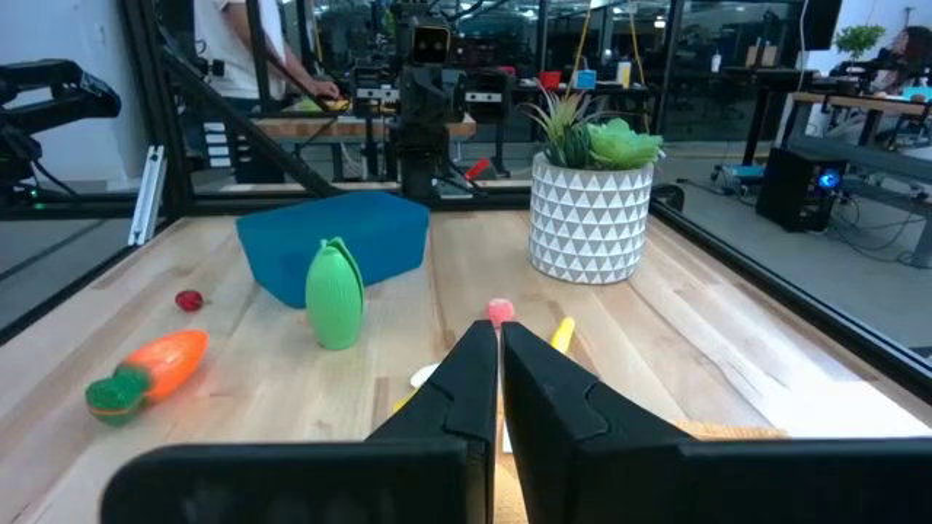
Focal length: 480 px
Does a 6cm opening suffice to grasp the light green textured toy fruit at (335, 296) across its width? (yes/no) yes
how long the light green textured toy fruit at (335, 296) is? 9.1cm
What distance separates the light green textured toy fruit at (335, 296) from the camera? 38.0cm
